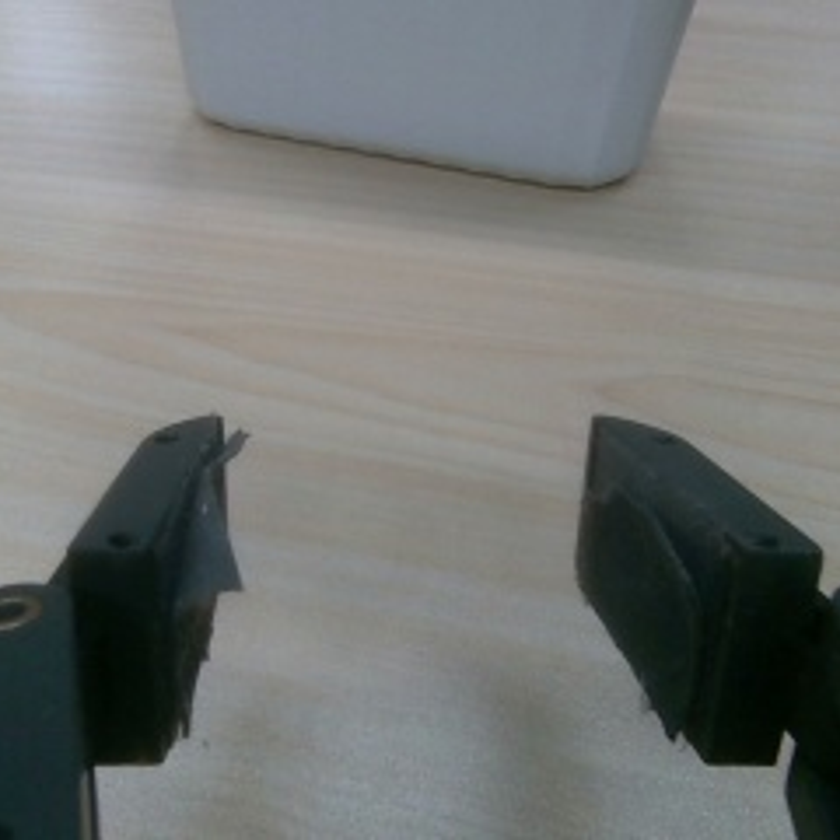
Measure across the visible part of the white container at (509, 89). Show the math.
Actual span: about 13.6 cm
Edge pixels: (194, 92), (663, 92)
Apparent span = 663 - 194 = 469 px
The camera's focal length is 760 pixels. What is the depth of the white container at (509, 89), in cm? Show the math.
Depth = focal length * actual span / apparent span = 760 * 13.6 / 469 = 22.0 cm
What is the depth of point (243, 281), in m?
0.193
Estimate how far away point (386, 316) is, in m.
0.184
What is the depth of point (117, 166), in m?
0.232
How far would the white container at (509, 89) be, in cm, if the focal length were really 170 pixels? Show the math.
Depth = focal length * actual span / apparent span = 170 * 13.6 / 469 = 4.9 cm
